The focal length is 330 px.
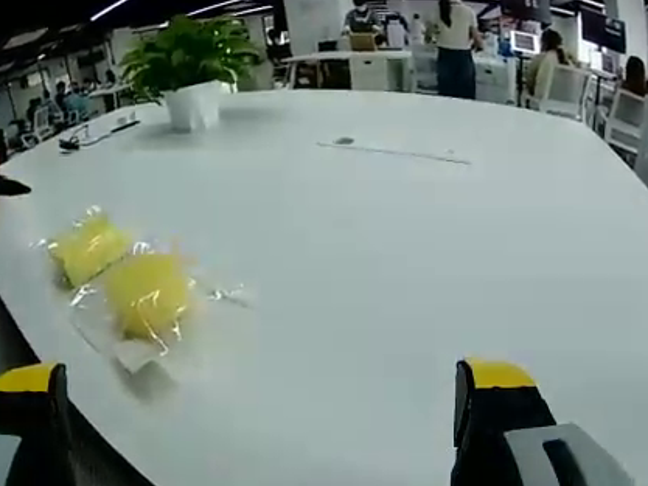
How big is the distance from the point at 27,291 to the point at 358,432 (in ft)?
1.331

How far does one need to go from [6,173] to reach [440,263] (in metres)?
1.477

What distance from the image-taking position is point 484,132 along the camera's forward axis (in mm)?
655

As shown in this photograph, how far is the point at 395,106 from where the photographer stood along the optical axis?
0.858 meters

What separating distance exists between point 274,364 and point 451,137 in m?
0.585

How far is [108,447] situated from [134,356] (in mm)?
77

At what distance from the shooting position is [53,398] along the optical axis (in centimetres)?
6.4

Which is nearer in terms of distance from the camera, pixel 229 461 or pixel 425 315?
pixel 229 461

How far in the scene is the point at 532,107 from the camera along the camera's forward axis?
1.993 meters

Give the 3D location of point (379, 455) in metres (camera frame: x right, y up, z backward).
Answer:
(0.040, -0.128, -0.166)

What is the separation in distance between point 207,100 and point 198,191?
1.392 ft

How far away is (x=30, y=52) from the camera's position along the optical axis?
341.3 centimetres

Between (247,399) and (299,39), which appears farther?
(299,39)

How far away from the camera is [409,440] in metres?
0.173

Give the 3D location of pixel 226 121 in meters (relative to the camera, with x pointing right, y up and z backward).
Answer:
(-0.267, 0.341, -0.844)

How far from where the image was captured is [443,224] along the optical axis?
1.201 feet

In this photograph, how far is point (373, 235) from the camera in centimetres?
35.6

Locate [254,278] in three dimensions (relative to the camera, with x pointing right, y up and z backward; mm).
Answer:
(-66, -34, -307)

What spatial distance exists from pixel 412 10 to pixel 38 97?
739.3cm

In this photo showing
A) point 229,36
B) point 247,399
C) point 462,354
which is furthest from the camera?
point 229,36

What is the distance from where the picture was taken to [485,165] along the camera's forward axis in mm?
505

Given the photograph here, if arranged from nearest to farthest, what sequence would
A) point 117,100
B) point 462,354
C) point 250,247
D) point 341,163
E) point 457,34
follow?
point 462,354 → point 250,247 → point 341,163 → point 457,34 → point 117,100

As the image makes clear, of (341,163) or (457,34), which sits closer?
(341,163)
